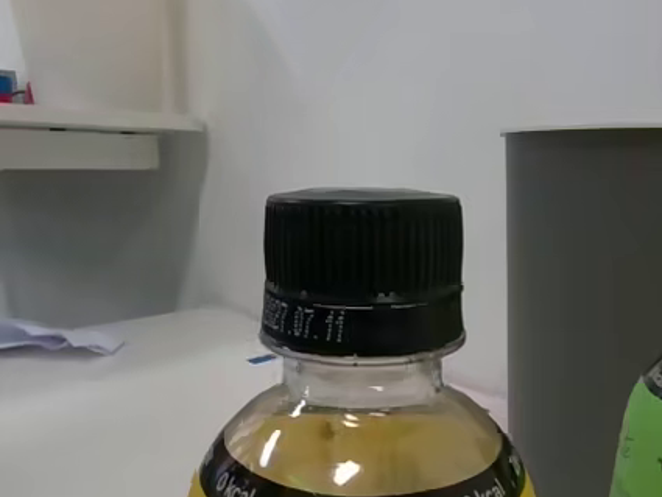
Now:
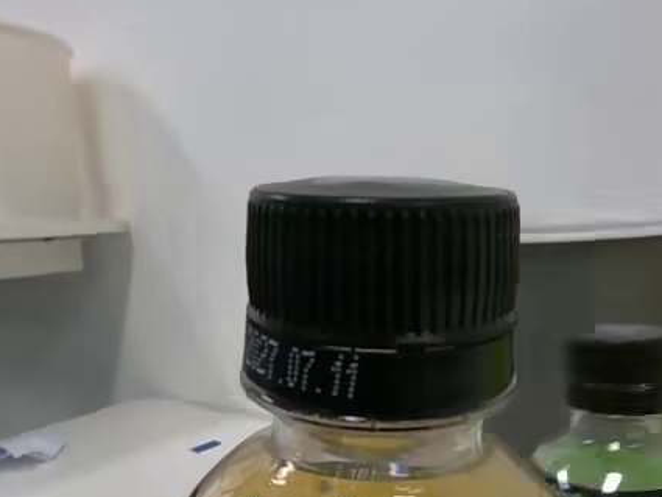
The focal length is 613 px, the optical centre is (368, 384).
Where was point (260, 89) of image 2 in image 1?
out of view
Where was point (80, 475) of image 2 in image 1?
[135, 371]
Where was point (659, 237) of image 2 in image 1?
out of view
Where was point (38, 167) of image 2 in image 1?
[121, 52]
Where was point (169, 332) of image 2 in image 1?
[238, 241]
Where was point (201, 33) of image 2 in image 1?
out of view
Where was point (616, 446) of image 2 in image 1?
out of view
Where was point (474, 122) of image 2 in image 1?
[601, 14]
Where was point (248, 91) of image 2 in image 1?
out of view
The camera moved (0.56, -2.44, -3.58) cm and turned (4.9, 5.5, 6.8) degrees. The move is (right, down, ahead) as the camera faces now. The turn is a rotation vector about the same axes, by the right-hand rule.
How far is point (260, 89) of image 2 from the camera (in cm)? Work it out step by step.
In image 1: out of view, so can't triangulate
Depth by eye ≈ 62.8 cm
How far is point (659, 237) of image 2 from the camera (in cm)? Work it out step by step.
In image 1: out of view, so can't triangulate
Depth by eye ≈ 29.4 cm
